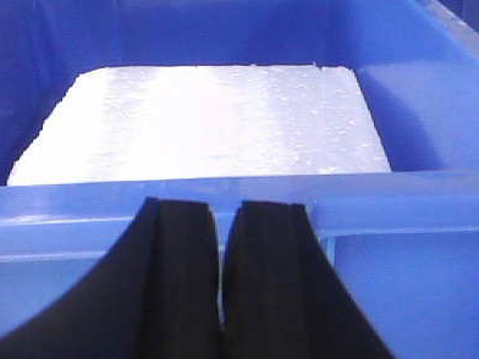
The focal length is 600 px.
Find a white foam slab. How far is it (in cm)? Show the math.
Location: (207, 119)
Edge pixels: (42, 127), (371, 115)
Size in pixels = √((371 - 42)² + (127 - 115)²) = 329 px
Real size ≈ 24.9 cm
Distance = focal length × real size / size in pixels = 600 × 24.9 / 329 = 45.4 cm
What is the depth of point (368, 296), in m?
0.230
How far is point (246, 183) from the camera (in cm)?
20.3
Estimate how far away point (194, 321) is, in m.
0.085
